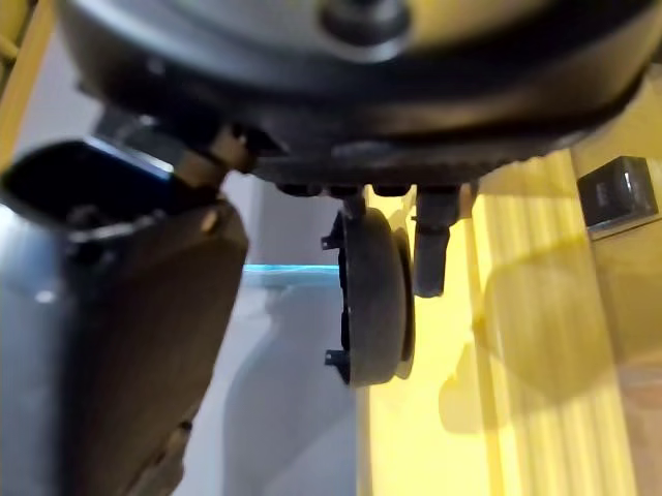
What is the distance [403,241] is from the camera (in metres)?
0.204

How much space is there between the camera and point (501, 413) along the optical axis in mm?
95

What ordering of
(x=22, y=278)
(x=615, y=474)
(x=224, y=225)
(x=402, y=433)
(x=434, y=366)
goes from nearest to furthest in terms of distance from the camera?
(x=22, y=278), (x=224, y=225), (x=615, y=474), (x=434, y=366), (x=402, y=433)

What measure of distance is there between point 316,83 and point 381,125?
12 millimetres

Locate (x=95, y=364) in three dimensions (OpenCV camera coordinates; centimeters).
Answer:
(-3.6, 1.6, 4.6)

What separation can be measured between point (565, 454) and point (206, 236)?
11.2 cm

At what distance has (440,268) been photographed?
0.394 ft

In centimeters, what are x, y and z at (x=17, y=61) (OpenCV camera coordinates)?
(-69.2, -41.7, 64.4)

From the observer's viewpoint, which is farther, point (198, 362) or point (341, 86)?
point (198, 362)

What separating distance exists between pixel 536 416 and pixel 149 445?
0.330 ft

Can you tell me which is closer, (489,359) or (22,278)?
(22,278)

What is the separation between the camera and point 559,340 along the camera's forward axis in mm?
94

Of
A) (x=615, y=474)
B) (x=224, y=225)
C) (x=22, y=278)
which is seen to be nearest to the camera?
(x=22, y=278)

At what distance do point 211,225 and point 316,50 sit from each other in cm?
3.4

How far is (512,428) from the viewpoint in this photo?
0.300 ft

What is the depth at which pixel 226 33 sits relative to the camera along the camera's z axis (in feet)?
0.141

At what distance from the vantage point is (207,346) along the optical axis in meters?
0.069

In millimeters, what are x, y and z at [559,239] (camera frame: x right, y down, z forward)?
(70, -5, 99)

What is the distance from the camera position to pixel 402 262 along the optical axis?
0.201 meters

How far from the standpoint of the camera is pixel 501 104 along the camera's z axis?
0.048 metres

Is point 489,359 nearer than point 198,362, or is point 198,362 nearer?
point 198,362

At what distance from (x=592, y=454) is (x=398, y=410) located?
0.441 ft

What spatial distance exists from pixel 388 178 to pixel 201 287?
46 millimetres
